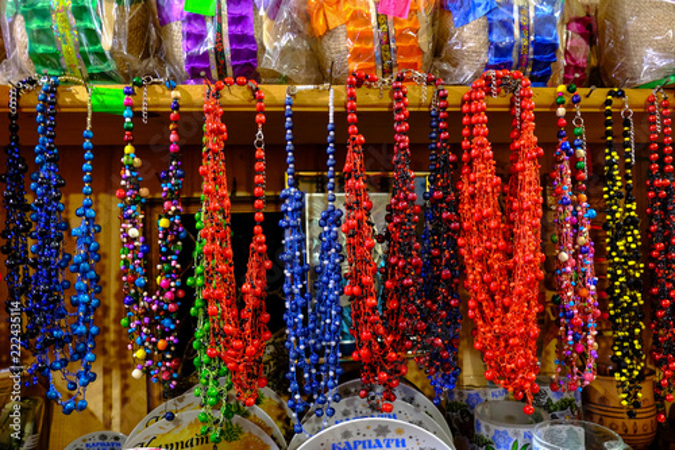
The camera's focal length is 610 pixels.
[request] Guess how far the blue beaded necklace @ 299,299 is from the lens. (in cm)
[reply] Approx. 53.3 centimeters
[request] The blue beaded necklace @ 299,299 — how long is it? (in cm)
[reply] Approx. 30.4 centimeters
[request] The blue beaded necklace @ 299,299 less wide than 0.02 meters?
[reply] No
